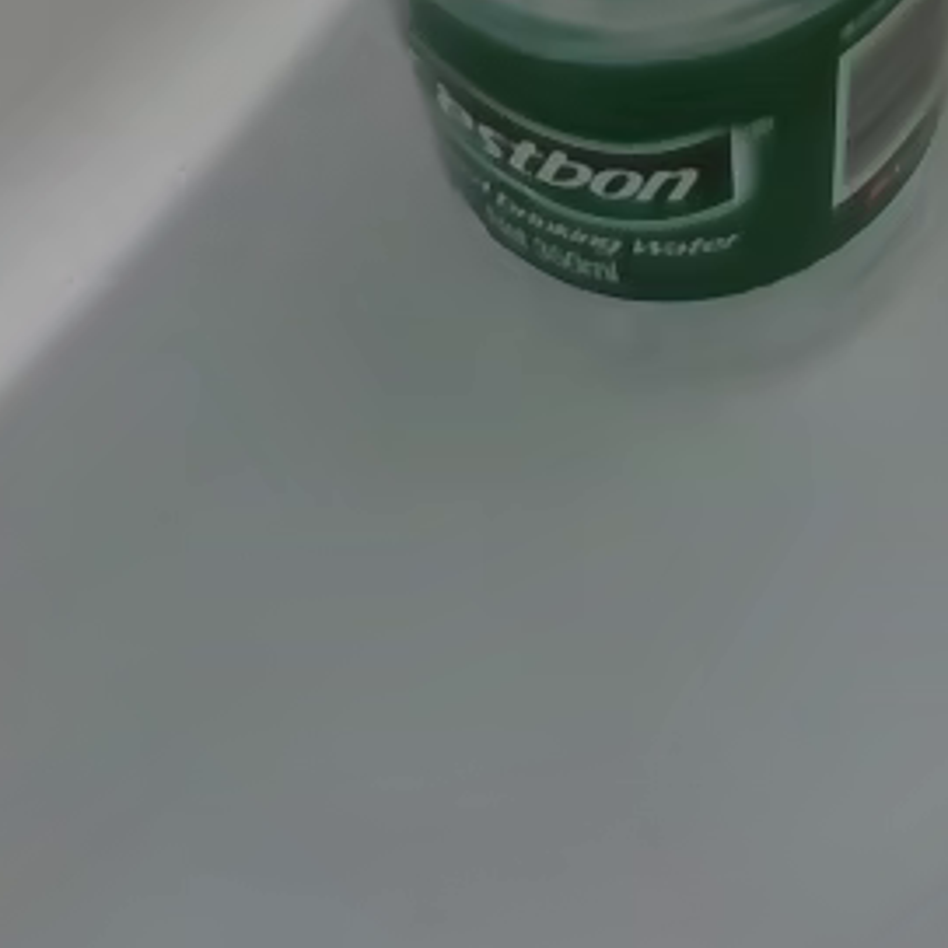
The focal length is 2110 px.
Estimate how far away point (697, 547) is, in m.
0.26
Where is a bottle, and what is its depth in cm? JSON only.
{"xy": [676, 36], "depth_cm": 18.9}
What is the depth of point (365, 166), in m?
0.28
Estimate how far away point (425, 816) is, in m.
0.26
